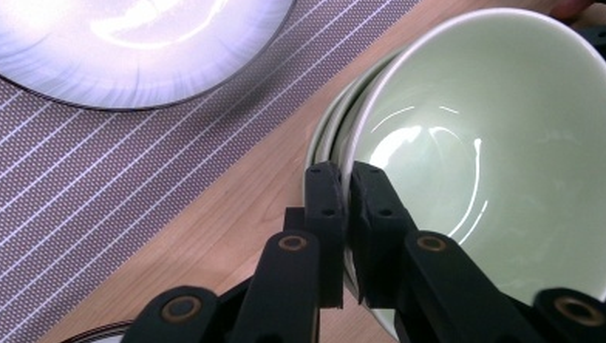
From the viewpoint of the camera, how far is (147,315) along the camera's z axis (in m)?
0.055

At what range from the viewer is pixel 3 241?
0.595 ft

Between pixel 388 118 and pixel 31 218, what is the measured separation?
204 mm

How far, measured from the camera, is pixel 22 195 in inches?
7.13

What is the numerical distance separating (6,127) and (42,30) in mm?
55

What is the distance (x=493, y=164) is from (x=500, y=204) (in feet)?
0.078

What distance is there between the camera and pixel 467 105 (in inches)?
7.13

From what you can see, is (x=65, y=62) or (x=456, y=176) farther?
(x=456, y=176)

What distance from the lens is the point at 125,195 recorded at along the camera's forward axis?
7.49 inches

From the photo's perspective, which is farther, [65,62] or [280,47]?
[280,47]

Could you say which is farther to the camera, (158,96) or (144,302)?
(144,302)

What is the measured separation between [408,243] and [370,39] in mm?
169

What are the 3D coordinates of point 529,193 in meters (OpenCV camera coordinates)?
(0.125, 0.012, 0.181)

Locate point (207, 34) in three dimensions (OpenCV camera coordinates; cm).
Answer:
(-5.2, -7.5, 18.3)

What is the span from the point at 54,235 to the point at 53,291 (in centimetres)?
3.1

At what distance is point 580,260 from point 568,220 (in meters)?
0.020

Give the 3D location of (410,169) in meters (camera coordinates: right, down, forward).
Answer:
(0.064, -0.001, 0.198)

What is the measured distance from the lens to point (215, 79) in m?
0.167

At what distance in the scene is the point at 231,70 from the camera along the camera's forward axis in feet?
0.550

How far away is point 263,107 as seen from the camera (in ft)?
0.655

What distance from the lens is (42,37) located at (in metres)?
0.168
